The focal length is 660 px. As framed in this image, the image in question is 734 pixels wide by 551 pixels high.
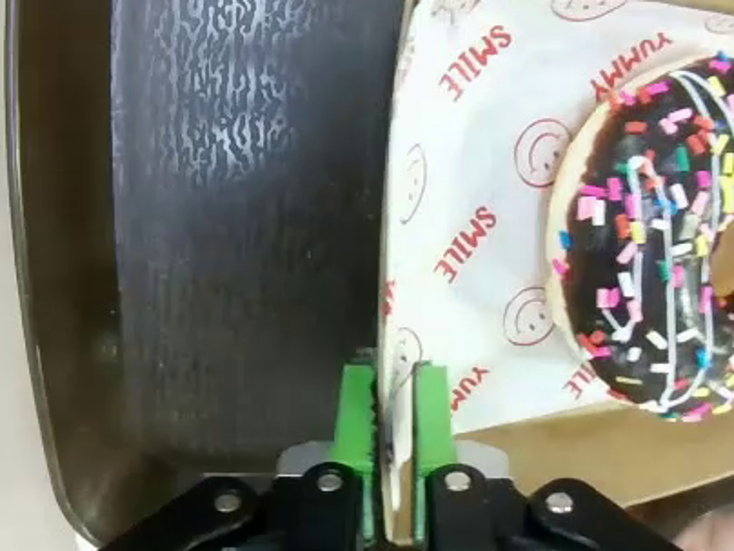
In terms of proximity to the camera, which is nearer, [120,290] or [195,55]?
[195,55]

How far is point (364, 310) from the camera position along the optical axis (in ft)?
1.281

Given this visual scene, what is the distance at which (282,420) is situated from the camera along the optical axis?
408 millimetres

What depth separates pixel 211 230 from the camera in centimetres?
36.3

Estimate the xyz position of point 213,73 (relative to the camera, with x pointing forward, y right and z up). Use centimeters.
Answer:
(33.4, -8.2, 10.7)

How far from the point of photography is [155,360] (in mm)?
383

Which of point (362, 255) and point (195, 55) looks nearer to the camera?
point (195, 55)

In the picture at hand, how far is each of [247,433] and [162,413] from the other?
56 millimetres

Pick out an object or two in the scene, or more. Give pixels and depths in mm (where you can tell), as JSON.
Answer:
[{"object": "smiley-printed liner", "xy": [482, 142]}, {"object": "sprinkle donut", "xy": [698, 242]}, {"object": "brown serving tray", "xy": [237, 142], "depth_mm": 349}]

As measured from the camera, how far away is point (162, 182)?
0.350 meters

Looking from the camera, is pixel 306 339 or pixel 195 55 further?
pixel 306 339

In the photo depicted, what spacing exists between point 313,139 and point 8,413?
27.5 centimetres

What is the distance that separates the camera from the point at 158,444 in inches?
15.82

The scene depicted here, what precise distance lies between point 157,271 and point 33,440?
0.162 m

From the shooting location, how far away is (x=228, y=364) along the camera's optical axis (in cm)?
39.1

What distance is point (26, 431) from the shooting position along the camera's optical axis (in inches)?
15.73

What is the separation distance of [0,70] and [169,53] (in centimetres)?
10.9

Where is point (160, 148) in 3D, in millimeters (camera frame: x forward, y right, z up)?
(343, -113, 69)
